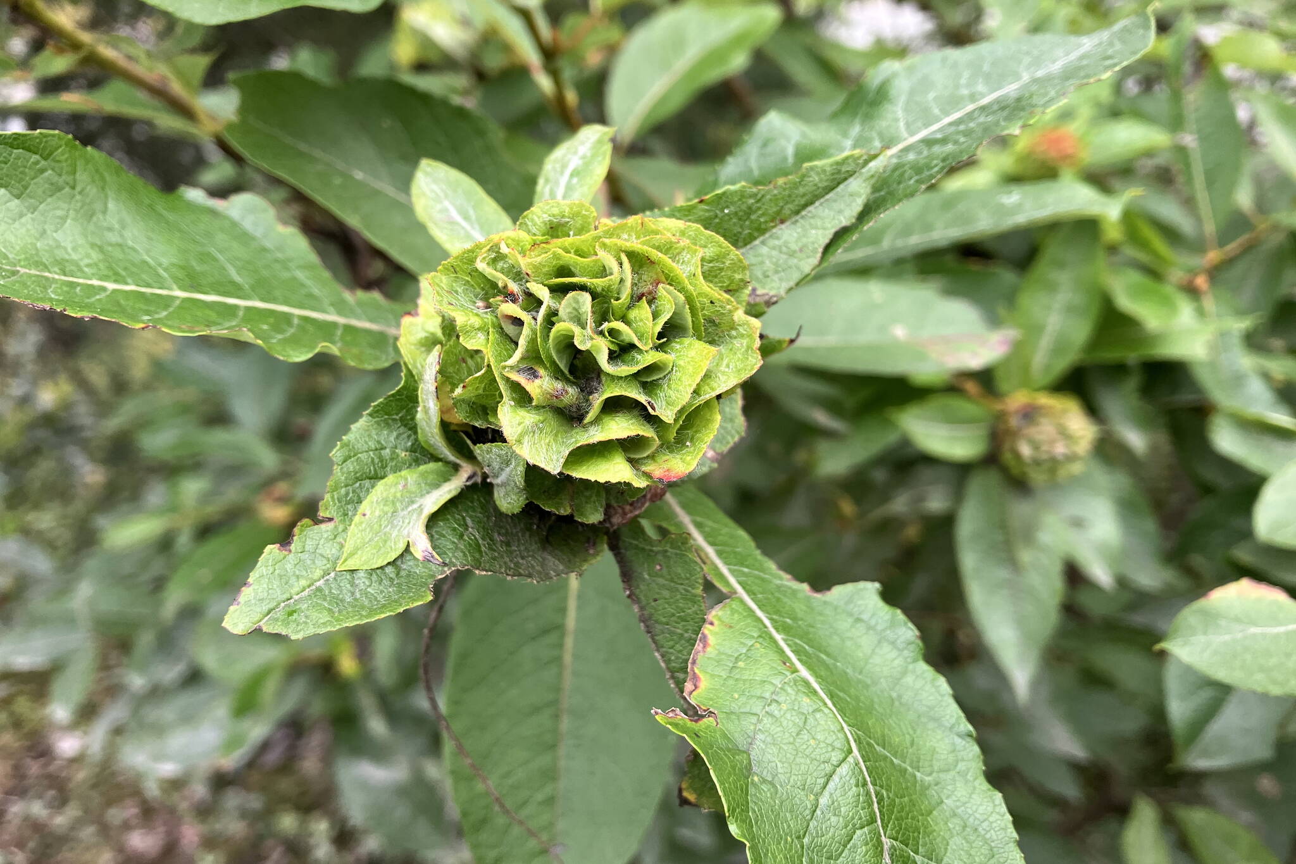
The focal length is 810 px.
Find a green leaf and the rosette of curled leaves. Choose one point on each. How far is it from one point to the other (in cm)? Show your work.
Green leaf: at (902, 136), depth ≈ 10.3 cm
Rosette of curled leaves: at (583, 356), depth ≈ 8.4 cm
Difference in the image plane ≈ 4.9 cm
Depth difference = 10.3 − 8.4 = 1.9 cm
Straight-line distance = √(difference in the image plane² + depth difference²) = √(4.9² + 1.9²) = 5.3 cm
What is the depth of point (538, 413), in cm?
8.1
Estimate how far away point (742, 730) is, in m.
0.083
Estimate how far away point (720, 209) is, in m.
0.097
